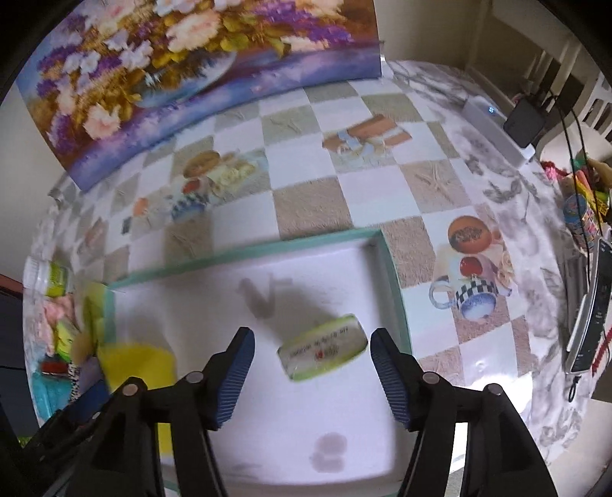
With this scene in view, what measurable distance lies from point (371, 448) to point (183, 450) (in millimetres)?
172

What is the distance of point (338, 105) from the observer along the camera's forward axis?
243 mm

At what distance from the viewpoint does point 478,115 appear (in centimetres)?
20.2

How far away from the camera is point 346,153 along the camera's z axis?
223mm

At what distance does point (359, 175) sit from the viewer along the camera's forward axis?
215mm

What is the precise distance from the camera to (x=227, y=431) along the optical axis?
0.168 meters

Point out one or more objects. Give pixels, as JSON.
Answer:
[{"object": "small green-and-white packet", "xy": [323, 354]}]

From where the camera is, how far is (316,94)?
25.5cm

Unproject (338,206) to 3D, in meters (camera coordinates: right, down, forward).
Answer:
(0.026, -0.058, 0.210)

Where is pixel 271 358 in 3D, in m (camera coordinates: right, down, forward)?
(-0.032, 0.073, 0.182)

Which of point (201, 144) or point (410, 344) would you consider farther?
point (201, 144)

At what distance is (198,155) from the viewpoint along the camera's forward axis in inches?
9.91

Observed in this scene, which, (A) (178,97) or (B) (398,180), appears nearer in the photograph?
(B) (398,180)

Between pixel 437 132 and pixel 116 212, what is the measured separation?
0.456m

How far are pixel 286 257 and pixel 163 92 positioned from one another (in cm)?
31.1

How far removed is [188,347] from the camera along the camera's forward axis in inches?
7.56

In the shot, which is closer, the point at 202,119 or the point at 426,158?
the point at 426,158

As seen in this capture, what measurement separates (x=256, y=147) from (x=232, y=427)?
0.293 meters
